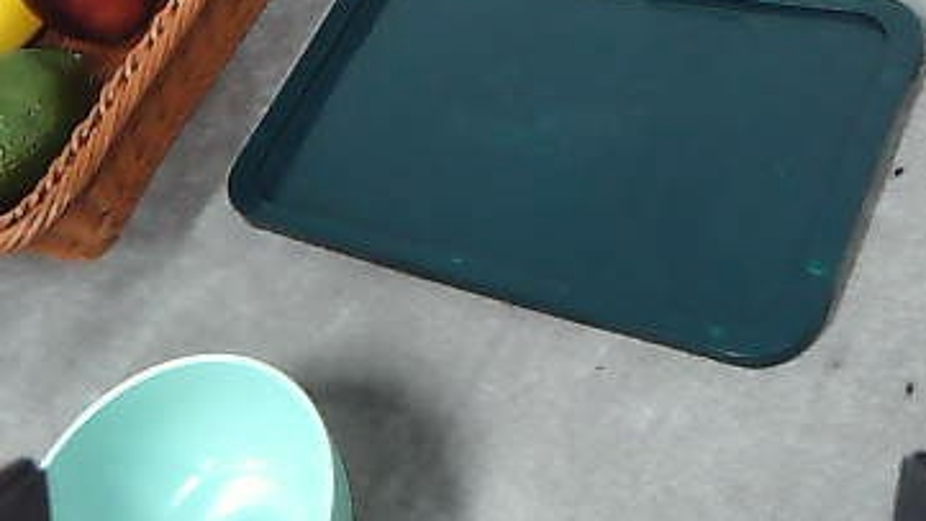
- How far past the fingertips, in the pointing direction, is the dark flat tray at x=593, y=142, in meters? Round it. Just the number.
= 0.34
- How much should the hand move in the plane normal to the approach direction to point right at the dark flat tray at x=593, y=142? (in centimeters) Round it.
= 5 to the right; 7 down
